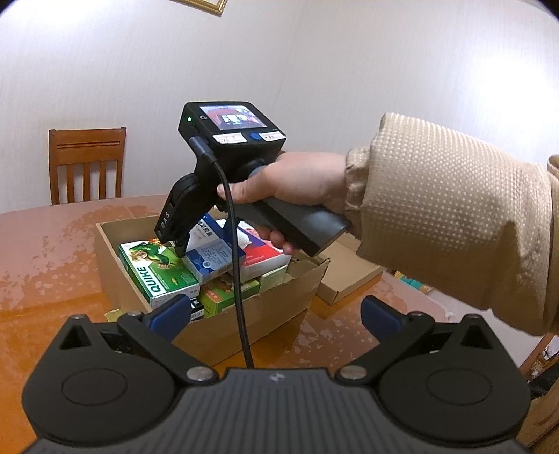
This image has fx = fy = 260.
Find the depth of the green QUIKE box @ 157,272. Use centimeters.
30.9cm
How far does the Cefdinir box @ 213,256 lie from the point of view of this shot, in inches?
13.7in
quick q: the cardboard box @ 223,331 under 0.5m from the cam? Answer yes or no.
yes
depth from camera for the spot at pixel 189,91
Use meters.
1.150m
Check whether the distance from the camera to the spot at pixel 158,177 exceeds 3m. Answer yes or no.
no
